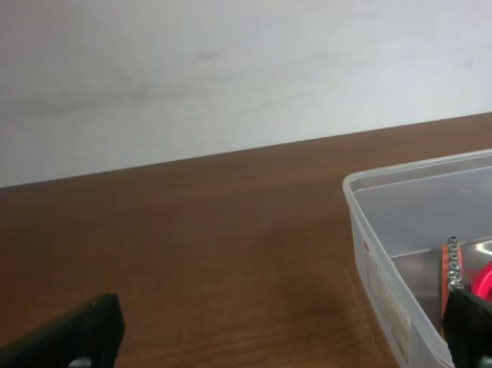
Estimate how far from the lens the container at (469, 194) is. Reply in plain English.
Close to 316 millimeters.
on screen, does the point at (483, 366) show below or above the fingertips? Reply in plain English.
The point at (483, 366) appears below the fingertips in the image.
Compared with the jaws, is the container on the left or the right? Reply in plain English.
Right, as far as I can tell.
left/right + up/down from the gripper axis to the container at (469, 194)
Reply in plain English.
It's 171 millimeters right and 72 millimeters down.
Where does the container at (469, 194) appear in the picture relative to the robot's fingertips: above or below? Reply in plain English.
The container at (469, 194) appears above the robot's fingertips in the picture.
